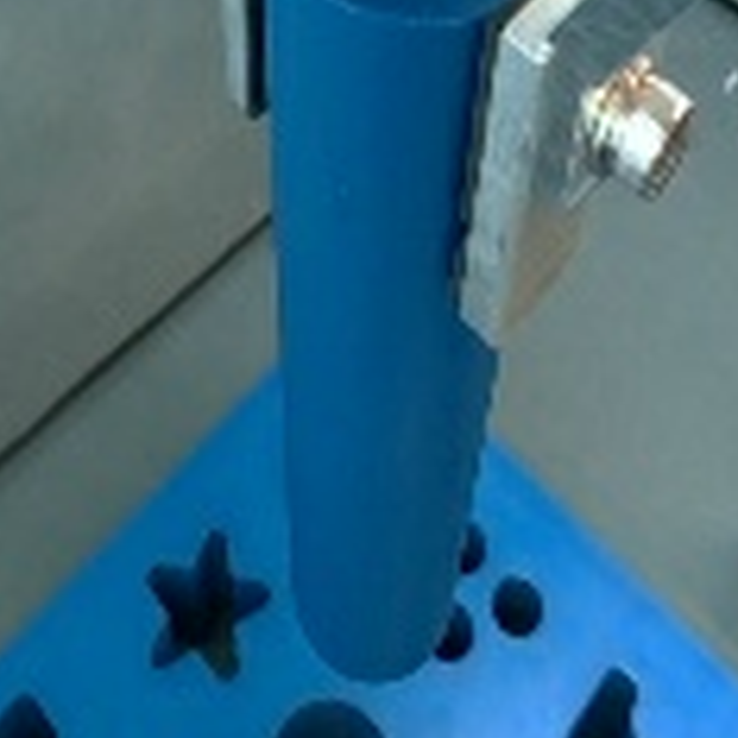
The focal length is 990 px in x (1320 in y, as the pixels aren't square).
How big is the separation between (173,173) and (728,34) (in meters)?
0.335

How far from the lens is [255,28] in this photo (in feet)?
0.487

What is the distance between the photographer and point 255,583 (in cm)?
35.9

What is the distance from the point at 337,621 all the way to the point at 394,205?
0.334 feet

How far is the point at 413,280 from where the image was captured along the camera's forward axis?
145 millimetres

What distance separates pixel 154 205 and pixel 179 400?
7.2 centimetres

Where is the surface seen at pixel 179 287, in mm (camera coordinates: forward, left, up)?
(474, 91, 30)

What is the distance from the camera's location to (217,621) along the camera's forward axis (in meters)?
0.391

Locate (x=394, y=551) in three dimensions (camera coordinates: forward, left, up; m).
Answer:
(0.195, -0.005, -0.027)

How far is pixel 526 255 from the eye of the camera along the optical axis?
0.438 feet

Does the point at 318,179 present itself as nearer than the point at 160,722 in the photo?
Yes

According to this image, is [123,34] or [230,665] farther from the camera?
[123,34]

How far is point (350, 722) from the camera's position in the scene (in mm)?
343

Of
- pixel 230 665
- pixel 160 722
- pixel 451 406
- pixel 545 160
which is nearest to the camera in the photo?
pixel 545 160

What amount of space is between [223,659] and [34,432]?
128mm

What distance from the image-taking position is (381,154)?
0.130 m

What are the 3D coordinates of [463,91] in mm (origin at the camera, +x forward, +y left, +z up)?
(125, -12, 26)

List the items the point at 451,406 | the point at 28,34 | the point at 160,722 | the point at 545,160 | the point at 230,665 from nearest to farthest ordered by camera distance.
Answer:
the point at 545,160 < the point at 451,406 < the point at 160,722 < the point at 230,665 < the point at 28,34

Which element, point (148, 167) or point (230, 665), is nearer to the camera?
point (230, 665)

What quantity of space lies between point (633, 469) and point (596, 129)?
1.097 feet

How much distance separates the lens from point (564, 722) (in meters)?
0.336

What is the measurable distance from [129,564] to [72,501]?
81mm

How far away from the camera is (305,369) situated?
0.168 metres
